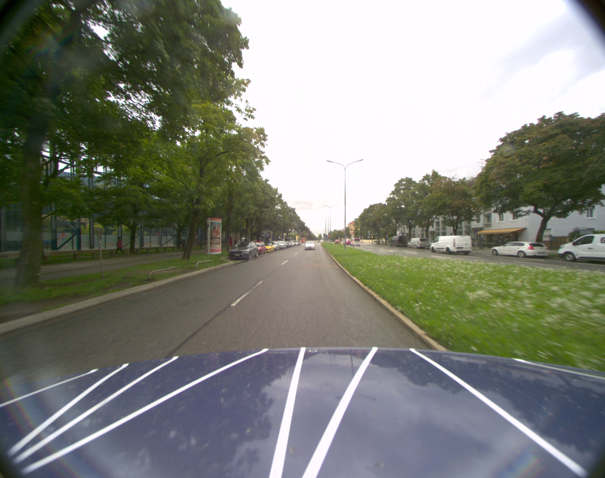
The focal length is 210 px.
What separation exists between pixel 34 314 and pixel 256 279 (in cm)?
618

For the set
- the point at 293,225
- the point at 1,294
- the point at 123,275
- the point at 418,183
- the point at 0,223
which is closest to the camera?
the point at 1,294

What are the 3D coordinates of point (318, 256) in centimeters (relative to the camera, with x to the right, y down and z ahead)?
(142, 144, 2052)

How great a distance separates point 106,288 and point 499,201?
32847 millimetres

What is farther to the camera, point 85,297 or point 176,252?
point 176,252

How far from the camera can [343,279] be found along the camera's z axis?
874cm

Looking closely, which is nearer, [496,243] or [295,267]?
[295,267]

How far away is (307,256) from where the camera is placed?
21.8 meters

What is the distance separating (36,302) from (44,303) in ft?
0.88

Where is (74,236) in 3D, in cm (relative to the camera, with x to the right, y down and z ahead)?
(-2407, -55, 2230)

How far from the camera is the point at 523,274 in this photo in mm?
7327

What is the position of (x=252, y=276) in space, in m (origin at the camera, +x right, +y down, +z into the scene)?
(-2.49, 1.69, 10.34)

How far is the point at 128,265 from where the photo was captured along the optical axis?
13283 mm

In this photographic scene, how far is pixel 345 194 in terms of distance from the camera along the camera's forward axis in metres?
23.7

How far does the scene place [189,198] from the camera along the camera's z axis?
14.6m

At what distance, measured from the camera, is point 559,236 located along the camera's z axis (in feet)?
91.4

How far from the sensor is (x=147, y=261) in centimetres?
1602

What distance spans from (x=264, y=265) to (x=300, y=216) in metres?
57.4

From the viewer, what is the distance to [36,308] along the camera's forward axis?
17.0 feet

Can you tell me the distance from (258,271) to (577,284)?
12.0 m

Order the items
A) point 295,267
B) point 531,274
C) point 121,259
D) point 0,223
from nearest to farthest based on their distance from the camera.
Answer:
point 531,274
point 295,267
point 121,259
point 0,223

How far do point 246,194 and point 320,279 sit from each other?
1929 centimetres

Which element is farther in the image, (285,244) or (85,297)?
(285,244)
